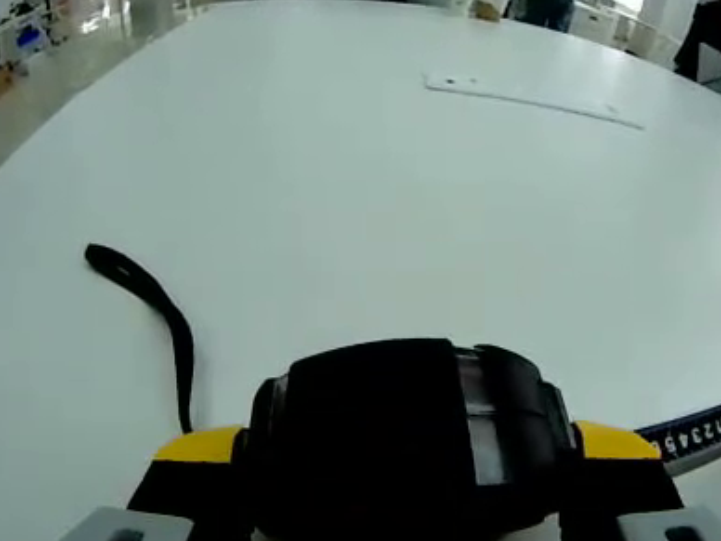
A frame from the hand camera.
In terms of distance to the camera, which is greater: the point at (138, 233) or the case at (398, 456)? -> The farther one is the point at (138, 233).
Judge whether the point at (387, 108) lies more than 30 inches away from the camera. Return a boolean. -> False
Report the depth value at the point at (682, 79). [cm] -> Around 78 centimeters.
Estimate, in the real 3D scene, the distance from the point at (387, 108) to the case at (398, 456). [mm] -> Around 336 millimeters.
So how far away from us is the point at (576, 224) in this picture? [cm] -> The camera is 25 centimeters from the point at (576, 224).
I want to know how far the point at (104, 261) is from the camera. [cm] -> Looks like 20 centimeters.
